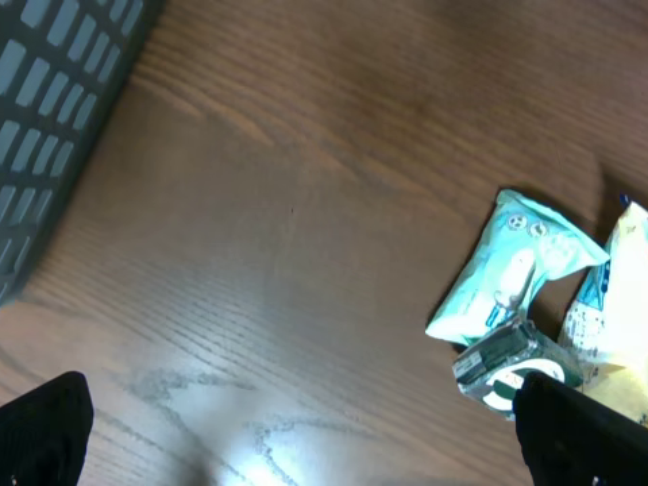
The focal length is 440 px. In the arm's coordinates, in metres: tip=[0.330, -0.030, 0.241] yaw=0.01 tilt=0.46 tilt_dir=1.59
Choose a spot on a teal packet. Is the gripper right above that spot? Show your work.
Teal packet: at (533, 249)
Going straight down, the gripper lands at: (296, 288)
Offset right in the picture ≈ 0.168 m
Offset up in the picture ≈ 0.033 m
Picture right, in the arm's axes = (cos(yaw), sin(yaw)) = (cos(0.01), sin(0.01)) = (1.000, 0.010)
Picture up, in the arm's axes = (-sin(yaw), cos(yaw)) = (-0.010, 1.000)
Move = offset right × picture right + offset up × picture up = 0.168 × (1.000, 0.010) + 0.033 × (-0.010, 1.000) = (0.168, 0.035) m
Goal = tip + move = (0.330, -0.030) + (0.168, 0.035) = (0.498, 0.005) m
Length of the move = √(0.168² + 0.035²) = 0.172 m
Lined up (within 0.02 m)? 0.172 ≥ 0.02, so no
